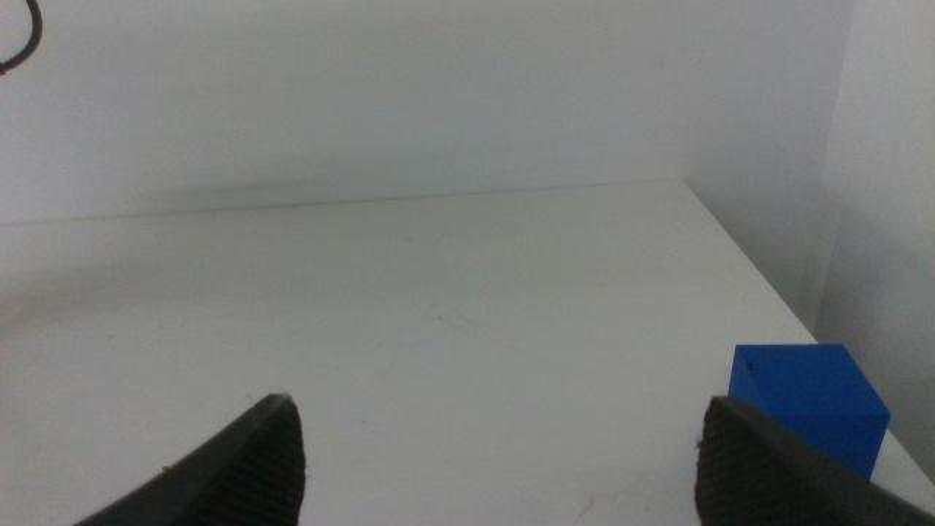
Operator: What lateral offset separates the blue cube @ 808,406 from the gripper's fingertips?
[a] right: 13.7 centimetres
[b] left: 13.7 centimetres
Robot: a
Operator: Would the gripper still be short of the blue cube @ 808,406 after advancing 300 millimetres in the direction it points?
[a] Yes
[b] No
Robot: b
